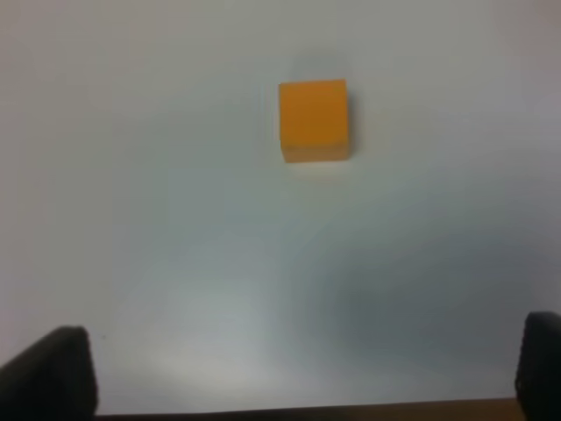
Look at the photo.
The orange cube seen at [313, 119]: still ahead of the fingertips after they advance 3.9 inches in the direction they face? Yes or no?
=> Yes
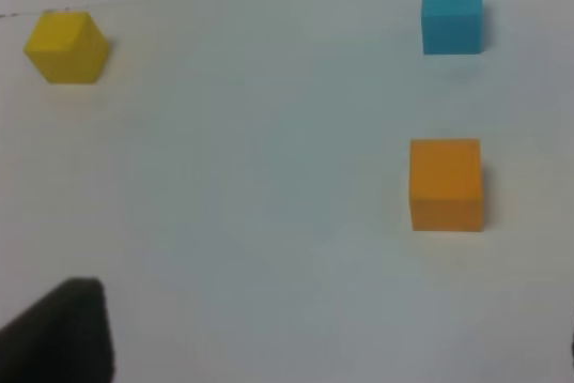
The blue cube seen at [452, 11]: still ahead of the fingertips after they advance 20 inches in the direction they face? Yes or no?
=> No
